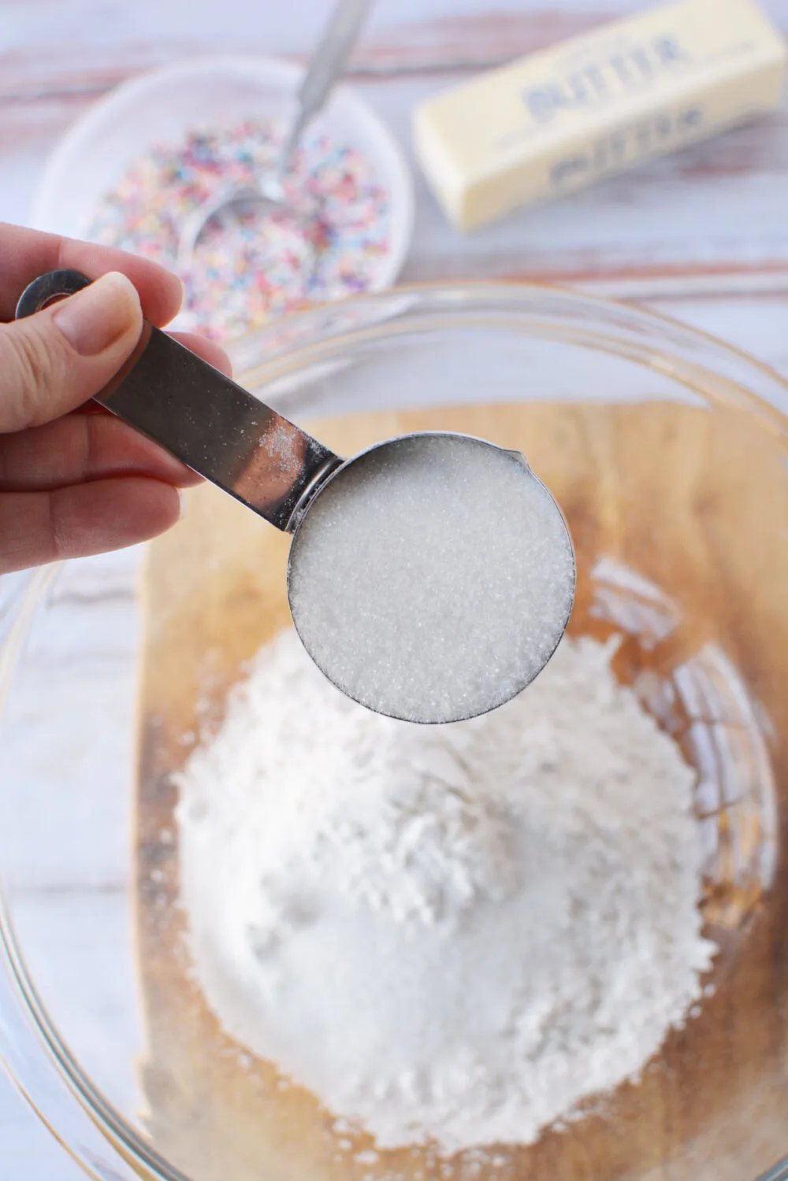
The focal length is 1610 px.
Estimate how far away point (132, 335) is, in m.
0.34
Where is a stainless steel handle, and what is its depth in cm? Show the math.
Location: (206, 417)
Edge pixels: (31, 285), (310, 495)
Size in the image = sqrt((310 - 31)^2 + (495 - 285)^2) = 349 px
True size ≈ 7.6 cm
Distance from the camera = focal length * true size / size in the image = 1610 * 7.6 / 349 = 35.1 cm
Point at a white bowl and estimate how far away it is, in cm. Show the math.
Location: (194, 109)
Edge pixels: (63, 137), (399, 148)
Size in the image = sqrt((399 - 63)^2 + (148 - 137)^2) = 336 px
True size ≈ 10.7 cm
Distance from the camera = focal length * true size / size in the image = 1610 * 10.7 / 336 = 51.3 cm
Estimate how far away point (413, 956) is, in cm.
38.4
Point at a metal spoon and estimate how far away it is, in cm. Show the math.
Location: (324, 483)
Edge pixels: (31, 285), (537, 672)
Size in the image = sqrt((537 - 31)^2 + (672 - 285)^2) = 637 px
True size ≈ 13.9 cm
Distance from the camera = focal length * true size / size in the image = 1610 * 13.9 / 637 = 35.1 cm
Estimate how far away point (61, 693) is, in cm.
42.4
